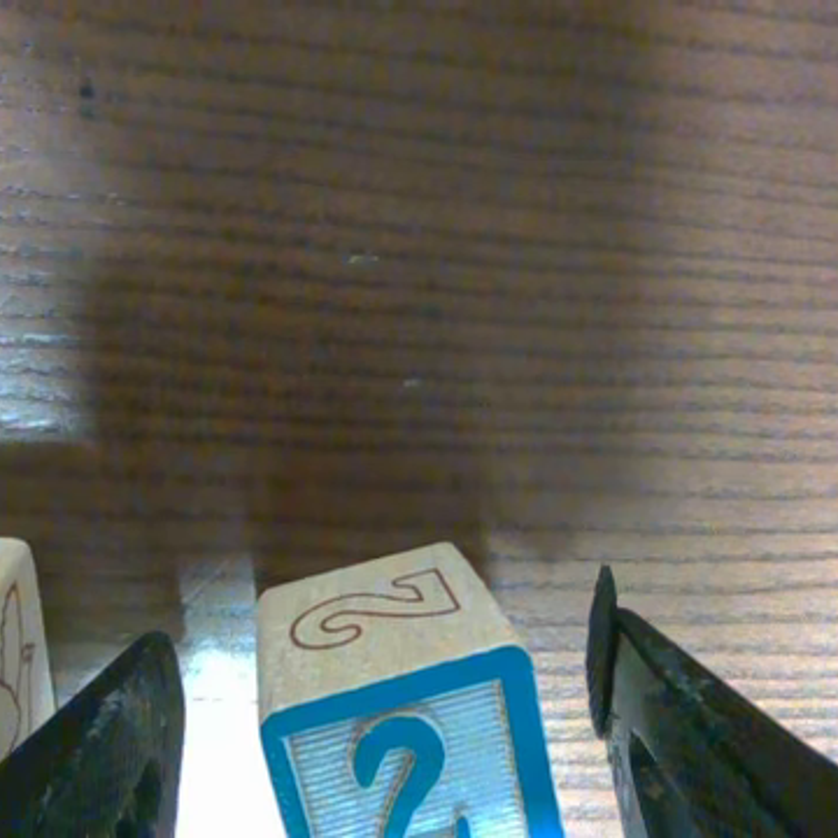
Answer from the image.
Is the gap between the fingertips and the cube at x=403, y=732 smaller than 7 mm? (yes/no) no
